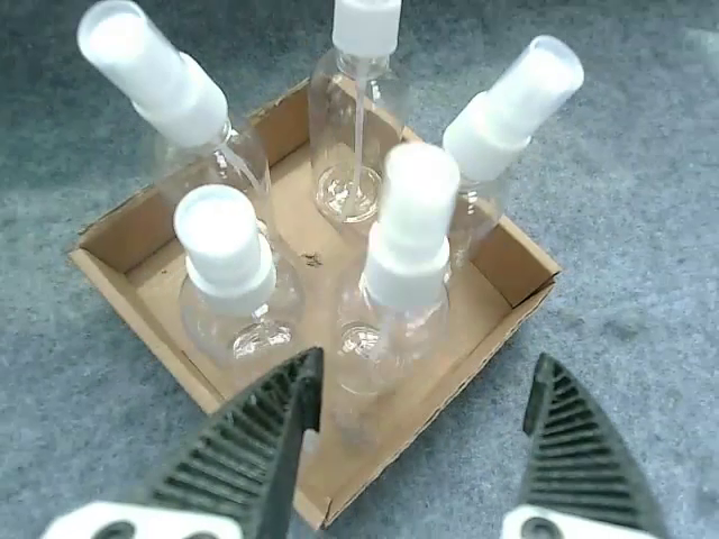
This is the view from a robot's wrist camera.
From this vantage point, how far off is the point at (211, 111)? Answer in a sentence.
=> The camera is 146 mm from the point at (211, 111).
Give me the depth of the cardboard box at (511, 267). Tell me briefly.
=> Maybe 256 mm.
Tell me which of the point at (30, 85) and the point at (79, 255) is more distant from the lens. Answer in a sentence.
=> The point at (30, 85), it's more distant.
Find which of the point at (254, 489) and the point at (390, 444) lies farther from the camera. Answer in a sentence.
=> My answer is the point at (390, 444).
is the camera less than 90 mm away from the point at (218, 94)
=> no
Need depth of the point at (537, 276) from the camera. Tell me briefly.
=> 245 mm from the camera.
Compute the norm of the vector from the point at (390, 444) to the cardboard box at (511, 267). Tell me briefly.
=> About 105 mm.
